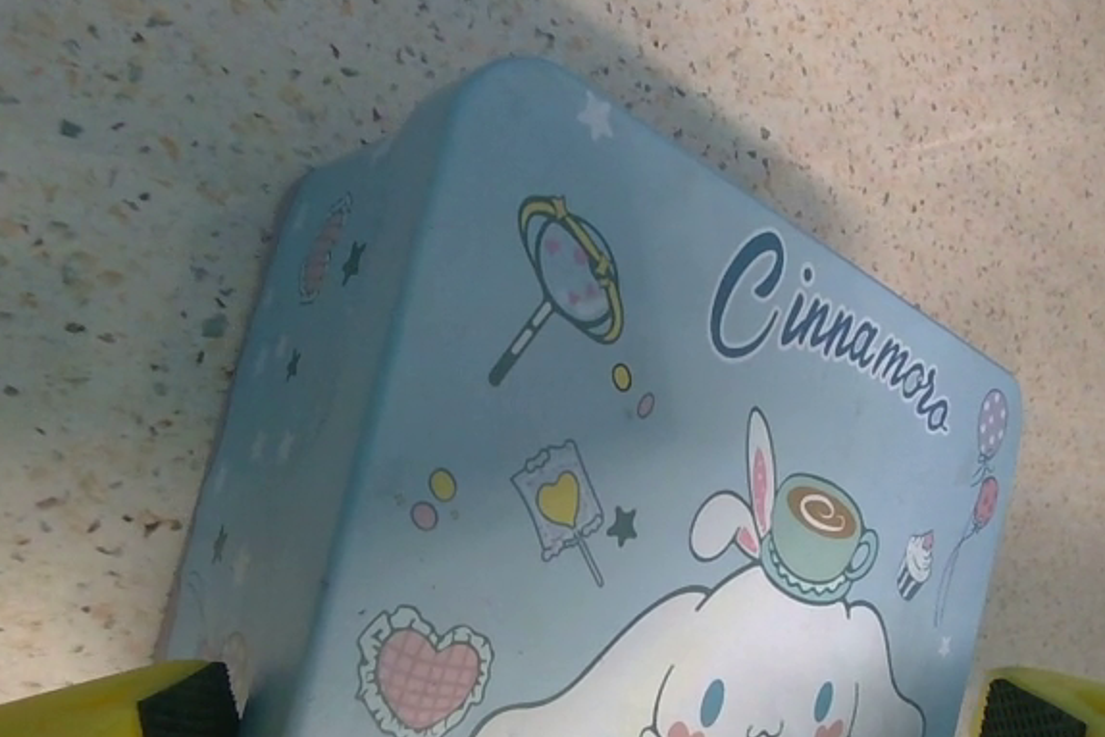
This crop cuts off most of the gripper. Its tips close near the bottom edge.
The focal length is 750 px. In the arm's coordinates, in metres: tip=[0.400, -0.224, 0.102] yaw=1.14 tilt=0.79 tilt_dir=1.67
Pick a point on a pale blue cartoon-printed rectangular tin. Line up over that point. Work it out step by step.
Pale blue cartoon-printed rectangular tin: at (599, 516)
Where the gripper would land: (538, 669)
Gap right in the picture ≈ 0.012 m
Gap up in the picture ≈ 0.020 m
Picture right, in the arm's axes = (cos(yaw), sin(yaw)) = (cos(1.14), sin(1.14)) = (0.418, 0.909)
Picture up, in the arm's axes = (-sin(yaw), cos(yaw)) = (-0.909, 0.418)
Move = gap right × picture right + gap up × picture up = 0.012 × (0.418, 0.909) + 0.020 × (-0.909, 0.418) = (-0.013, 0.019) m
Goal = tip + move = (0.400, -0.224) + (-0.013, 0.019) = (0.387, -0.205) m
Length of the move = √((-0.013)² + 0.019²) = 0.023 m
Lined up already (within 0.02 m)? 0.023 ≥ 0.02, so no
